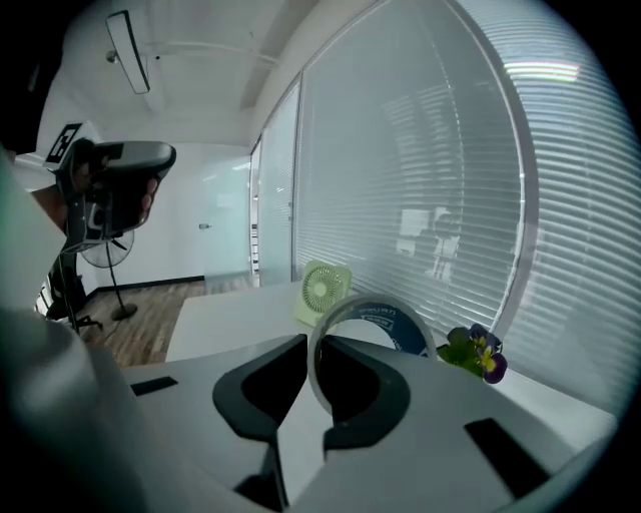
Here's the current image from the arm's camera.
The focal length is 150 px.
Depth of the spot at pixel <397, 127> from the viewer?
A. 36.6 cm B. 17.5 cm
A.
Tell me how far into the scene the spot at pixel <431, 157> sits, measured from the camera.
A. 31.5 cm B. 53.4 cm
A.
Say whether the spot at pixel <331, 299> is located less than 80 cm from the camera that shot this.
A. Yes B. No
A.
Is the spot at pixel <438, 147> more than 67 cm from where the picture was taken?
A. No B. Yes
A.
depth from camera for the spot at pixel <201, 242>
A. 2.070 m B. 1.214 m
A.
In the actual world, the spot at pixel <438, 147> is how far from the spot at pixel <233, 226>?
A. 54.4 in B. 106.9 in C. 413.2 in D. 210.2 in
B.
